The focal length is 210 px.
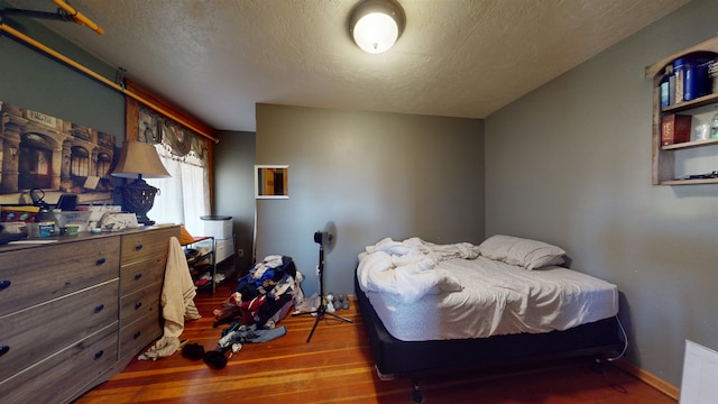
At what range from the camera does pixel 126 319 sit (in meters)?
1.56

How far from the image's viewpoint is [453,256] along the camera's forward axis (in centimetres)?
236

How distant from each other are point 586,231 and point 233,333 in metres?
3.21

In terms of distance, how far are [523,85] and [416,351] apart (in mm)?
2678

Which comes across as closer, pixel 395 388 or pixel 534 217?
pixel 395 388

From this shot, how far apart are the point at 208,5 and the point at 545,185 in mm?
3148

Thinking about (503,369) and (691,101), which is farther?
(503,369)

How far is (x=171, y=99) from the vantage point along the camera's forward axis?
2.50 meters

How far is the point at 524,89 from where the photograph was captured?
90.0 inches

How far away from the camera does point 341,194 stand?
2.77m

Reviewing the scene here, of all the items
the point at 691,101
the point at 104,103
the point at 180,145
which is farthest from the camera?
the point at 180,145

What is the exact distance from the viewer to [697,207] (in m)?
1.29

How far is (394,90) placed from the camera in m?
2.30

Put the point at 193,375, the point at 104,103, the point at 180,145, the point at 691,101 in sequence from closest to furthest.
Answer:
the point at 691,101
the point at 193,375
the point at 104,103
the point at 180,145

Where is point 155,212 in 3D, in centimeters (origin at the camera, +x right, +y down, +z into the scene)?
(-233, 12, 245)

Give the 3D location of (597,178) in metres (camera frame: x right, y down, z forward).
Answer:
(1.97, -0.19, 1.77)

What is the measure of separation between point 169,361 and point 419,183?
299 centimetres

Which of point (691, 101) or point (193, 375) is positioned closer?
point (691, 101)

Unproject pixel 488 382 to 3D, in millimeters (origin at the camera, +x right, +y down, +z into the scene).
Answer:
(903, 1254, 1489)

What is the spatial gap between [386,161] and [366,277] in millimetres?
1668

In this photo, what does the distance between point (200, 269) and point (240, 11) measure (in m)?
2.80

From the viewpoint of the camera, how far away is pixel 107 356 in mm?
1443

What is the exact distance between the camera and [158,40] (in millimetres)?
1611
